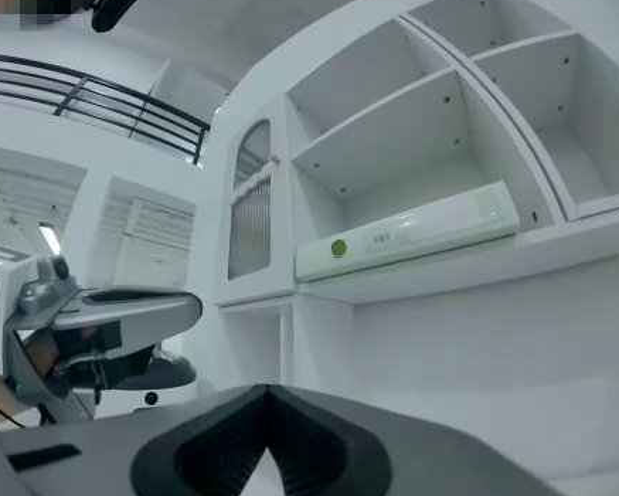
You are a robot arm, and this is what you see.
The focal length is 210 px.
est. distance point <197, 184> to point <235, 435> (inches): 86.3
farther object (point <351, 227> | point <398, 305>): point <351, 227>
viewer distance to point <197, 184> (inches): 73.5
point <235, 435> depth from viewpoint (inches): 2.5
